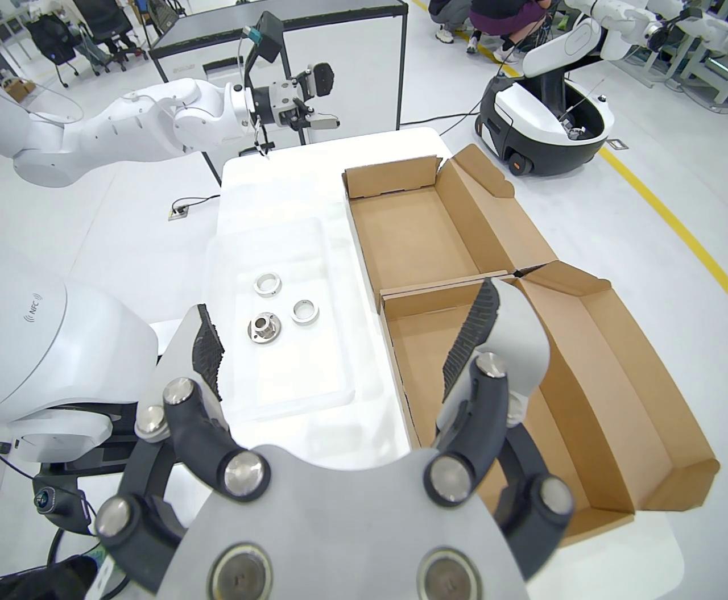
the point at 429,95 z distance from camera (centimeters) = 219.8
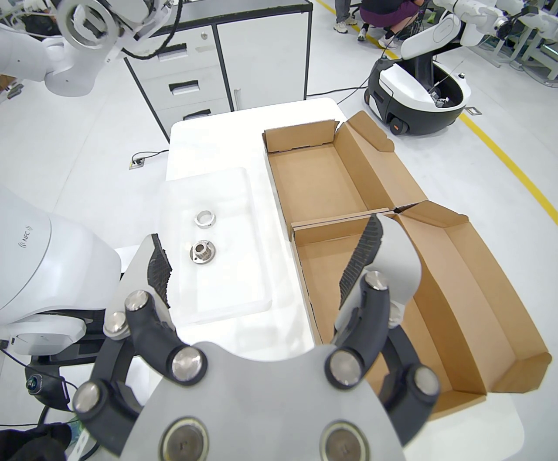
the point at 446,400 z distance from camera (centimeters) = 27.8
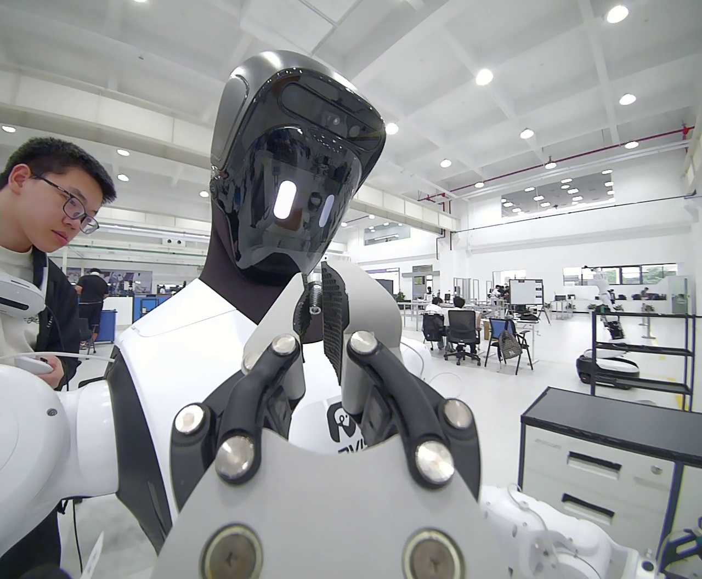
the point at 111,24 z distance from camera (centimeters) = 256.9
